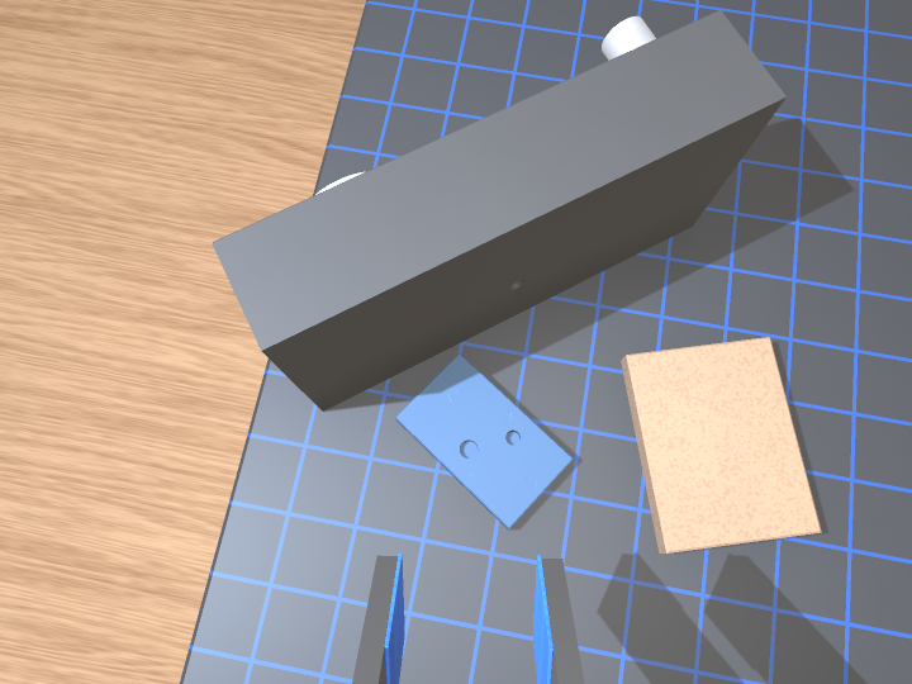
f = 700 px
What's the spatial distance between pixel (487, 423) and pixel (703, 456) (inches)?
3.3 in.
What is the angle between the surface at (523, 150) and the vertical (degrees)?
90 degrees.
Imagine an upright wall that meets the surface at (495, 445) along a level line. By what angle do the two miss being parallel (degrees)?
90 degrees.
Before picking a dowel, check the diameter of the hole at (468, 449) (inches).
0.3 in.
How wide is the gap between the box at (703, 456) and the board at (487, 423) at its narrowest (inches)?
1.1 in.
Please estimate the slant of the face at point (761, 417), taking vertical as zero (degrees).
90 degrees.
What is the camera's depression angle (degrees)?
74 degrees.
